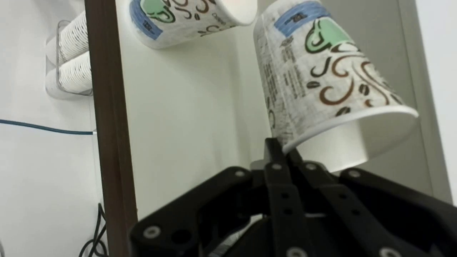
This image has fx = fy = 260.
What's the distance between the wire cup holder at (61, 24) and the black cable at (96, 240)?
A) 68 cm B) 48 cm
A
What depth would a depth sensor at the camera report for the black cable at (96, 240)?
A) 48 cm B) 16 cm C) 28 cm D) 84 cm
D
